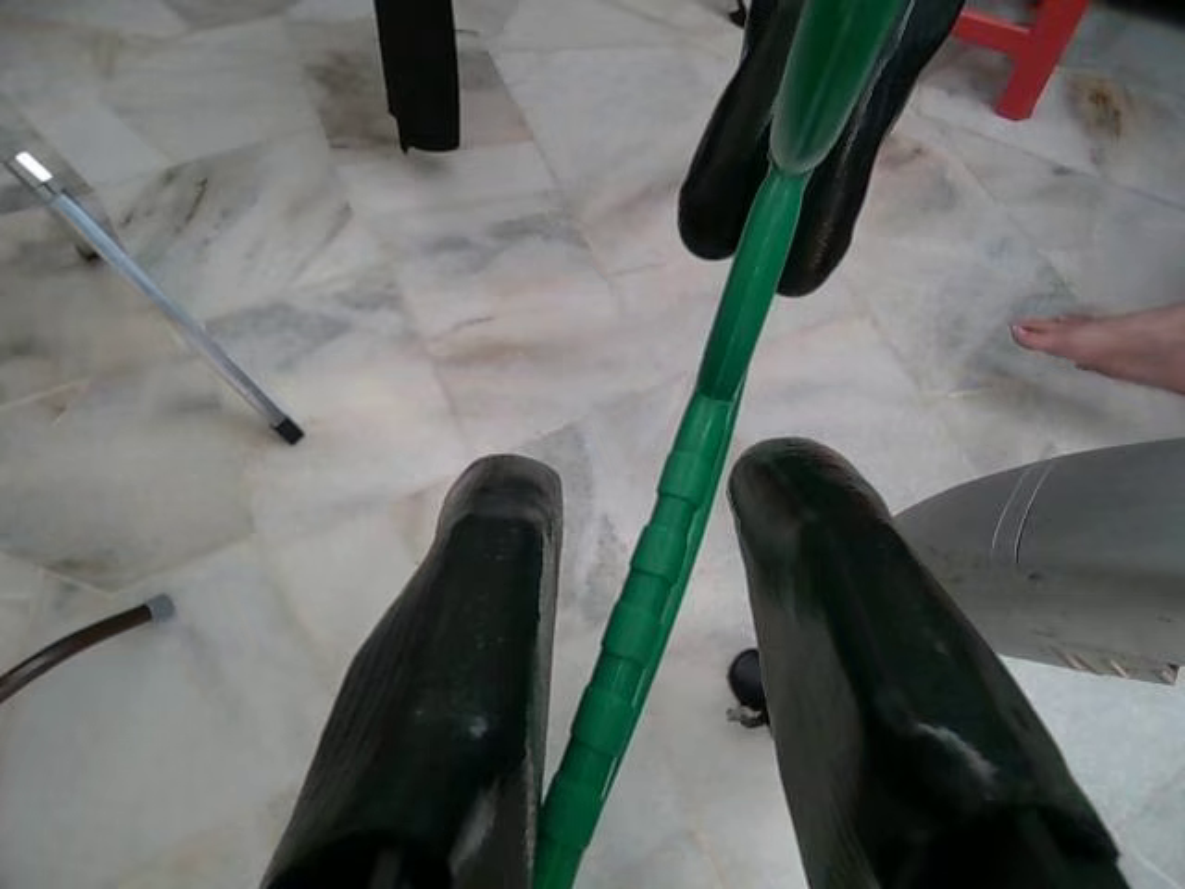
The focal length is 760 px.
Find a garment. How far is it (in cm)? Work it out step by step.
Position in the image: (417, 36)
Endpoints: (385, 78), (457, 70)
Apparent size = √((457 − 385)² + (78 − 70)²) = 72 px
Real size ≈ 9.4 cm
Depth = focal length × real size / apparent size = 760 × 9.4 / 72 = 99.2 cm
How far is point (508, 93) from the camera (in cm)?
122.1
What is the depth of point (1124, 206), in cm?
116.4
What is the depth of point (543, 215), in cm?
110.4
